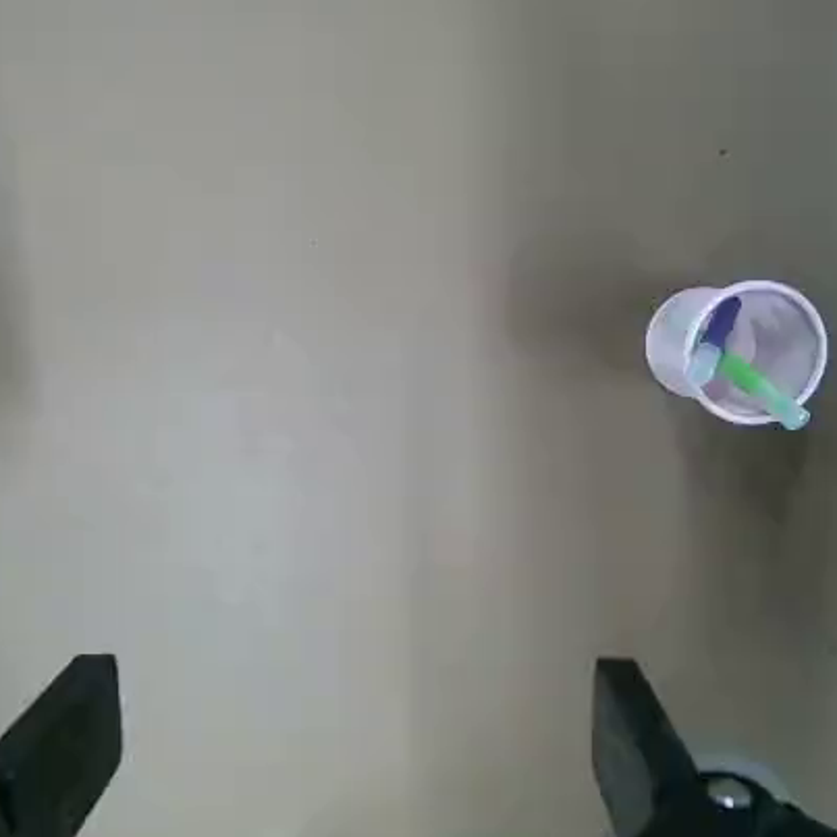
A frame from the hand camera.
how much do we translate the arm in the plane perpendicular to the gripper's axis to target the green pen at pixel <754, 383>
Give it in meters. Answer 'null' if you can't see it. 0.223 to the right and 0.022 up
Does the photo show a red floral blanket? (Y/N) N.
